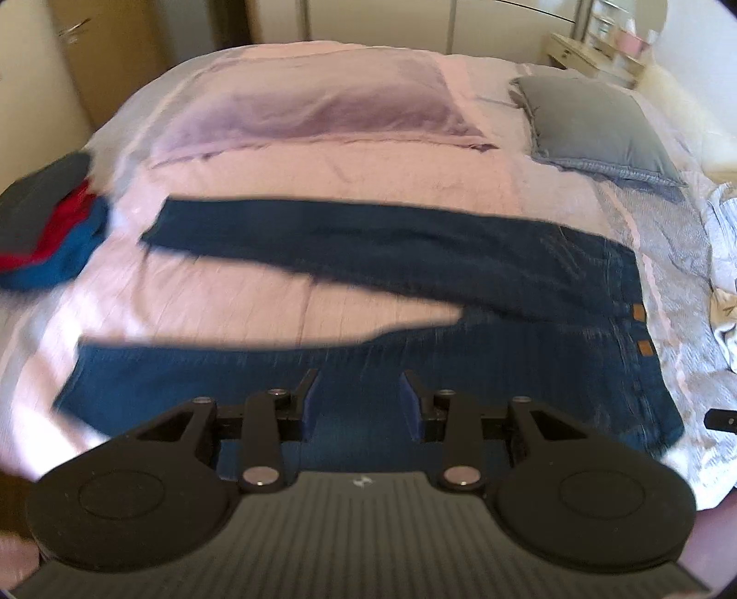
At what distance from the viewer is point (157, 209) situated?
0.536 m

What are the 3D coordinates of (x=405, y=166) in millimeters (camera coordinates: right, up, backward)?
(73, 247, -605)

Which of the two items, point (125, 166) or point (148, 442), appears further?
point (125, 166)

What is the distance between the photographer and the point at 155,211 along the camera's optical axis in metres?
0.534

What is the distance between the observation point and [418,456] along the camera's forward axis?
32.2 cm

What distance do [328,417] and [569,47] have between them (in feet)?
6.615

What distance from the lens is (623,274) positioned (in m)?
0.447

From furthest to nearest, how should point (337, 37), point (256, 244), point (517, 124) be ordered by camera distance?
point (337, 37), point (517, 124), point (256, 244)

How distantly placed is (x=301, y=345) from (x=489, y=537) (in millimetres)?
363

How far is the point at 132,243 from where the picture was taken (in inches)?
19.53

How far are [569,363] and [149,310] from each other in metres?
0.574

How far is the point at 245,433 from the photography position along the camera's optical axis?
0.076 meters

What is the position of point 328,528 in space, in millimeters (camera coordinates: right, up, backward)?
(-6, -38, -47)

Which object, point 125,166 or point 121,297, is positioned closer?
point 121,297

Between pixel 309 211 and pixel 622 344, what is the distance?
524 mm

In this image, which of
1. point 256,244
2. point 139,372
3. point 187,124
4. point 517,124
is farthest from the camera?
point 517,124

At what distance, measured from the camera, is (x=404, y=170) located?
0.599m

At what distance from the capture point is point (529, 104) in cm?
70.5

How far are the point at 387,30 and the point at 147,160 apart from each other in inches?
64.69

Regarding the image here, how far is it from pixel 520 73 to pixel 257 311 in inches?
46.97

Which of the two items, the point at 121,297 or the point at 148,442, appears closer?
the point at 148,442

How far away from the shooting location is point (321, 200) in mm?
543

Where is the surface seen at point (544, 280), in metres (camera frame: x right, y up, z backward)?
(0.257, 0.025, -0.445)
